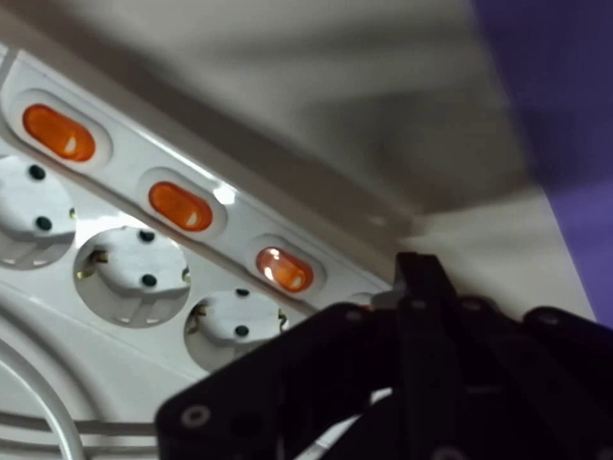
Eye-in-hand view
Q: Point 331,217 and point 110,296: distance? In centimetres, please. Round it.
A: about 10 centimetres
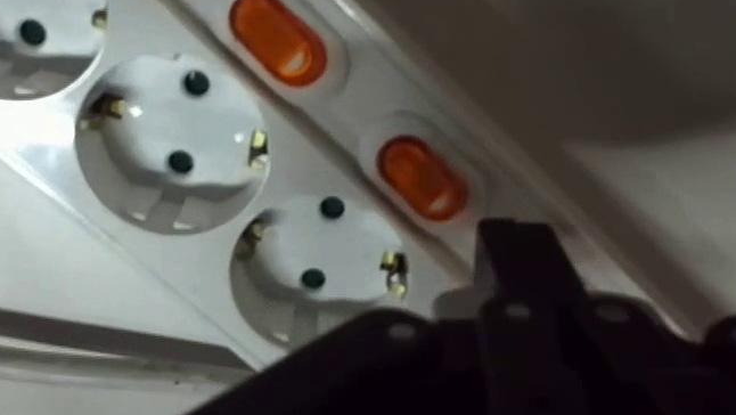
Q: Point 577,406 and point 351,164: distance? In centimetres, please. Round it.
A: about 9 centimetres
